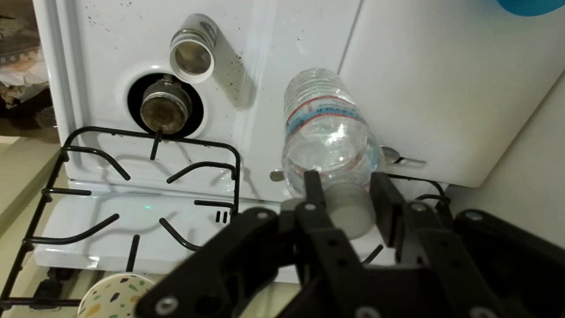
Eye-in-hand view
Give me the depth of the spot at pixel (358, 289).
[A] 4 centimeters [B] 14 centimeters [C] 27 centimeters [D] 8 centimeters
[D] 8 centimeters
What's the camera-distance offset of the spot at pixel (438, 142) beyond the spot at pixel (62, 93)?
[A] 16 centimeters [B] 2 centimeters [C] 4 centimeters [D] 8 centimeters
[D] 8 centimeters
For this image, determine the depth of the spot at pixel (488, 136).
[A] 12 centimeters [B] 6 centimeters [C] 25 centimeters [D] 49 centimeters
[D] 49 centimeters
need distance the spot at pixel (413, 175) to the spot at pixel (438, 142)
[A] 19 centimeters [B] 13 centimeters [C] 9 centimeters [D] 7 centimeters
[D] 7 centimeters
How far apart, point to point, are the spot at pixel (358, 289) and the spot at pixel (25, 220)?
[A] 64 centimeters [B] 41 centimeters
[A] 64 centimeters
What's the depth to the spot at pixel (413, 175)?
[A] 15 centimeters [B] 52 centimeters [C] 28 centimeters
[B] 52 centimeters
